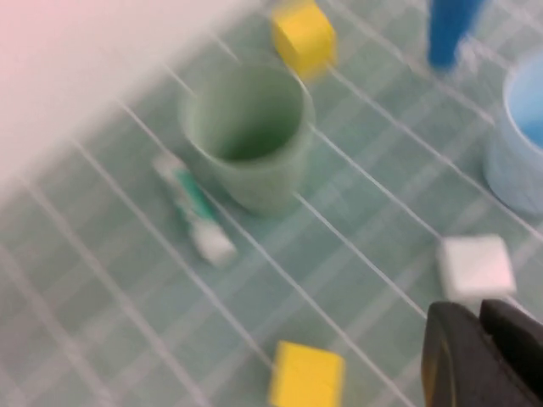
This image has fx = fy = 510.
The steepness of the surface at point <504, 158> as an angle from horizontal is 79°.
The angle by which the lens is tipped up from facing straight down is 27°.
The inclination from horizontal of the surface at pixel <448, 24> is 85°.
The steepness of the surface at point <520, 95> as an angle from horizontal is 81°.
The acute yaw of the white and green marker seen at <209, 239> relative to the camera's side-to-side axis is 60°.
